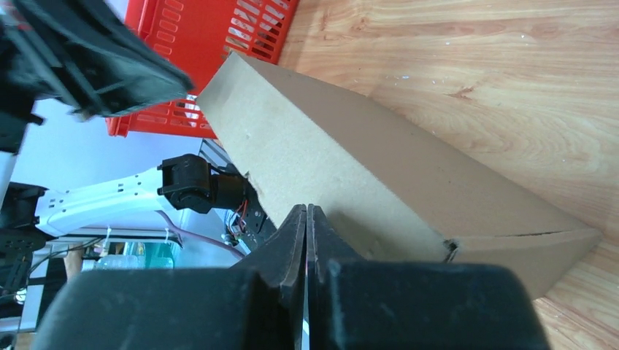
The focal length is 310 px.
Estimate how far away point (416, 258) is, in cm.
11.1
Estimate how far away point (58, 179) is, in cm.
69.8
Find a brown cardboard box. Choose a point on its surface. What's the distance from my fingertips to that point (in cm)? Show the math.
Where the fingertips would meet: at (293, 211), depth ≈ 14.9 cm
Brown cardboard box: at (325, 151), depth ≈ 16.1 cm
Ahead = object depth − fingertip depth = 16.1 − 14.9 = 1.2 cm
Right of the fingertips ≈ 1.6 cm
Down from the fingertips ≈ -2.9 cm
Total distance = √(ahead² + right² + down²) = √(1.2² + 1.6² + (-2.9)²) = 3.5 cm
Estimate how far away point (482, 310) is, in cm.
3.1
